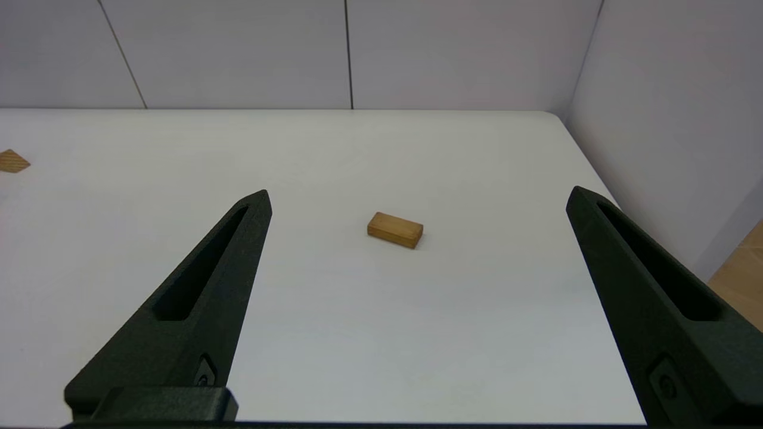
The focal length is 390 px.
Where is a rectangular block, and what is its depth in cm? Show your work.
Location: (395, 229)
Edges: (369, 222), (420, 238)
Span in pixels = sqrt((420 - 369)^2 + (238 - 222)^2) = 53 px
Real span ≈ 6.3 cm
Depth = focal length * real span / span in pixels = 390 * 6.3 / 53 = 46.4 cm
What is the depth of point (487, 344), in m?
0.338
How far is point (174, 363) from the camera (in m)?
0.068
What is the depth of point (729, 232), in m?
0.379
